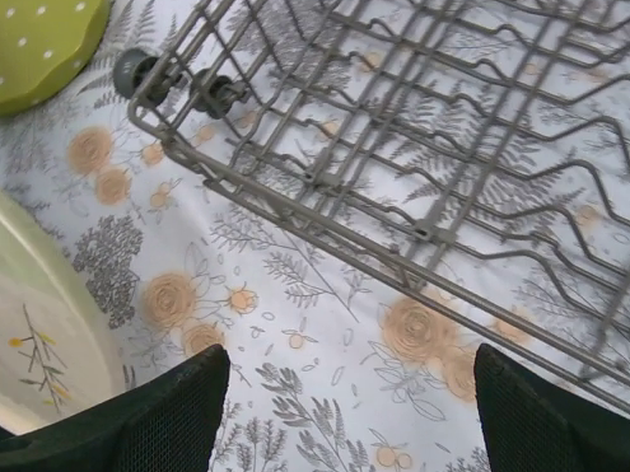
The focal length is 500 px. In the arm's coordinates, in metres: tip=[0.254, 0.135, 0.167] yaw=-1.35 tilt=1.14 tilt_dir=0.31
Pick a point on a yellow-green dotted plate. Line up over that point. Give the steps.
Yellow-green dotted plate: pixel (21, 37)
Going straight down, the gripper lands at: (401, 391)
Offset right in the image ≈ -0.312 m
Offset up in the image ≈ 0.291 m
Image right, in the arm's axes = (cos(yaw), sin(yaw)) = (cos(-1.35), sin(-1.35)) = (0.219, -0.976)
Image up, in the arm's axes = (-sin(yaw), cos(yaw)) = (0.976, 0.219)
Move = offset right × image right + offset up × image up = -0.312 × (0.219, -0.976) + 0.291 × (0.976, 0.219) = (0.216, 0.368) m
New position = tip + move = (0.254, 0.135) + (0.216, 0.368) = (0.470, 0.503) m
Length of the move = √(0.216² + 0.368²) = 0.427 m
Lined up to begin with (within 0.02 m)? 0.427 ≥ 0.02, so no
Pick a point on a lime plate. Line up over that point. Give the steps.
Lime plate: pixel (15, 337)
Going straight down, the gripper lands at: (401, 391)
Offset right in the image ≈ -0.192 m
Offset up in the image ≈ 0.022 m
Image right, in the arm's axes = (cos(yaw), sin(yaw)) = (cos(-1.35), sin(-1.35)) = (0.219, -0.976)
Image up, in the arm's axes = (-sin(yaw), cos(yaw)) = (0.976, 0.219)
Move = offset right × image right + offset up × image up = -0.192 × (0.219, -0.976) + 0.022 × (0.976, 0.219) = (-0.021, 0.192) m
New position = tip + move = (0.254, 0.135) + (-0.021, 0.192) = (0.233, 0.327) m
Length of the move = √((-0.021)² + 0.192²) = 0.193 m
Lined up to begin with (within 0.02 m)? 0.193 ≥ 0.02, so no
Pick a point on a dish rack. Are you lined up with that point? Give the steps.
Dish rack: pixel (530, 155)
Going straight down, the gripper lands at: (401, 391)
Offset right in the image ≈ 0.085 m
Offset up in the image ≈ 0.144 m
Image right, in the arm's axes = (cos(yaw), sin(yaw)) = (cos(-1.35), sin(-1.35)) = (0.219, -0.976)
Image up, in the arm's axes = (-sin(yaw), cos(yaw)) = (0.976, 0.219)
Move = offset right × image right + offset up × image up = 0.085 × (0.219, -0.976) + 0.144 × (0.976, 0.219) = (0.159, -0.051) m
New position = tip + move = (0.254, 0.135) + (0.159, -0.051) = (0.413, 0.084) m
Length of the move = √(0.159² + (-0.051)²) = 0.167 m
Lined up (within 0.02 m)? 0.167 ≥ 0.02, so no
